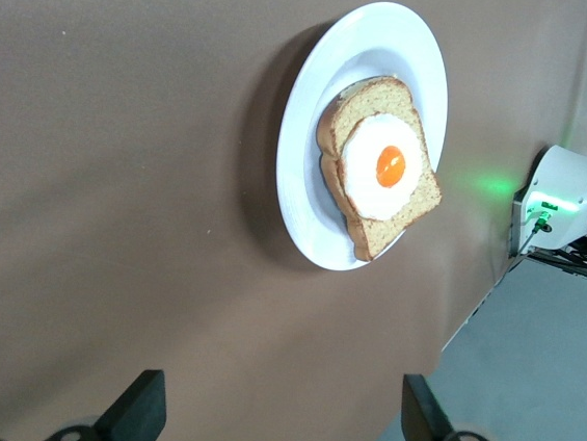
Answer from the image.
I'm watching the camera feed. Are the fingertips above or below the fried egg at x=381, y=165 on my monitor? Below
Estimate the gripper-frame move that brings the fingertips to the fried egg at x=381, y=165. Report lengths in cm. 7.0 cm right, 11.2 cm up, 18.2 cm forward
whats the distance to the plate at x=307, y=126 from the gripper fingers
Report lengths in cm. 18.7 cm
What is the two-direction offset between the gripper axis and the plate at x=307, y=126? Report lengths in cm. 0.8 cm right, 13.4 cm up
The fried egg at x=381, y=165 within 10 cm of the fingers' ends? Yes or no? No
